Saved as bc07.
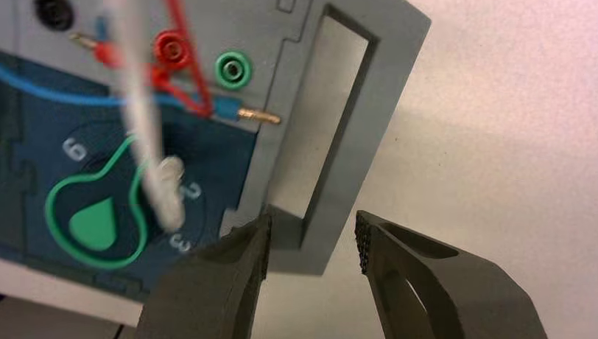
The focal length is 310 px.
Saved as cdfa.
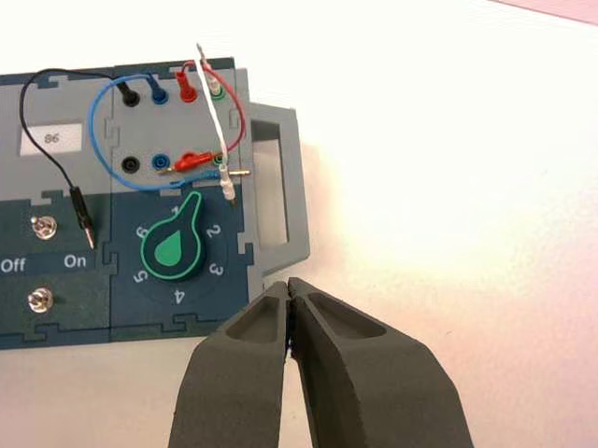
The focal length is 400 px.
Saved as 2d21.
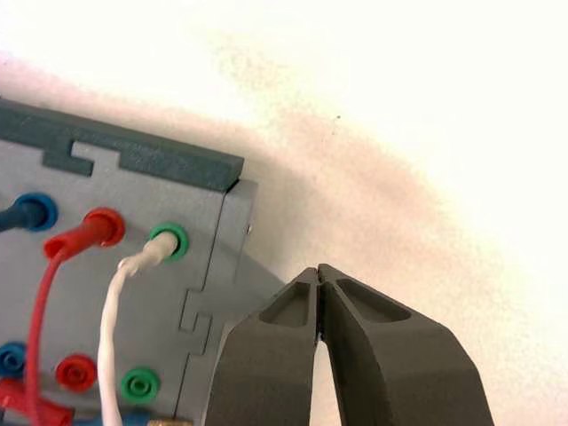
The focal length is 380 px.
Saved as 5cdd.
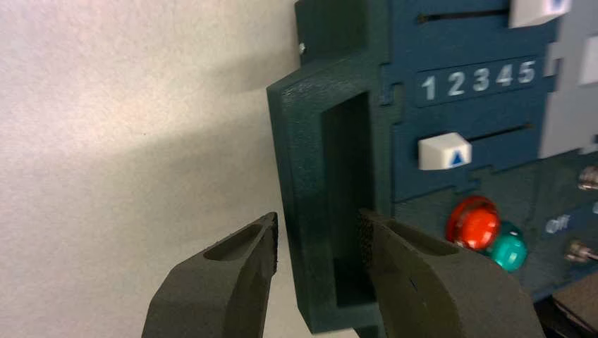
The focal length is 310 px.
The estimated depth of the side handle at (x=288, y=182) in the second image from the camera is 31.0 cm.
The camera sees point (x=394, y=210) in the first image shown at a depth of 22.5 cm.
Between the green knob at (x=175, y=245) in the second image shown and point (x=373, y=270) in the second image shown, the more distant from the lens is point (x=373, y=270) in the second image shown.
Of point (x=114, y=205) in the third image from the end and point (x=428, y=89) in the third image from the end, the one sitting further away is point (x=428, y=89) in the third image from the end.
